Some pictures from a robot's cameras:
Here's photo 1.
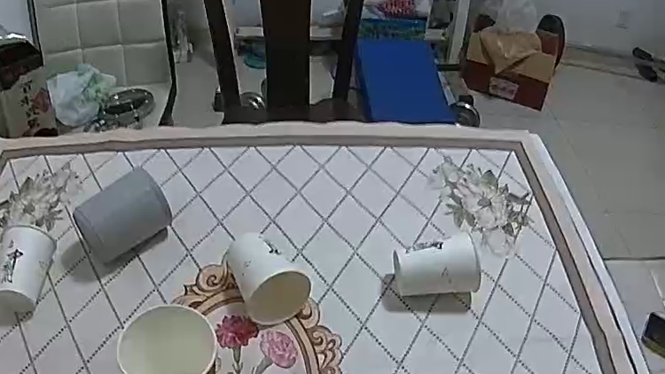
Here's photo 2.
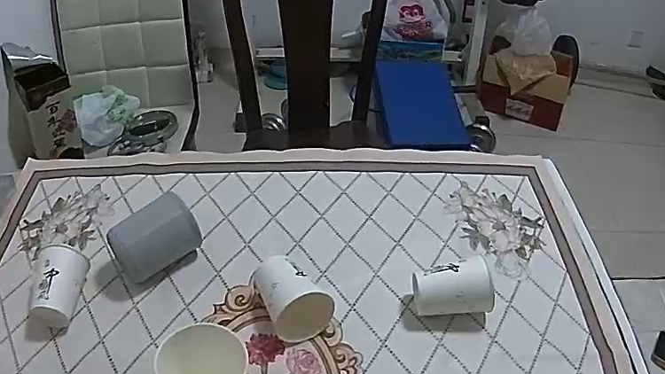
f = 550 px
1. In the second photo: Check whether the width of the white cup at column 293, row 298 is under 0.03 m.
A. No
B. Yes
A
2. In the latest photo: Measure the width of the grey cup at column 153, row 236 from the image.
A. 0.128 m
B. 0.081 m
B
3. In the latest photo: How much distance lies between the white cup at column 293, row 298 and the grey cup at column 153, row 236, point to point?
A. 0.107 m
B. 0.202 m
B
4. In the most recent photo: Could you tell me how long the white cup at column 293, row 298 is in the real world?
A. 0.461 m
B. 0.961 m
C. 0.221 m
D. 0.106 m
D
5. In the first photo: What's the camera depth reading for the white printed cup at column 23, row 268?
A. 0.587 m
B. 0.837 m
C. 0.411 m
A
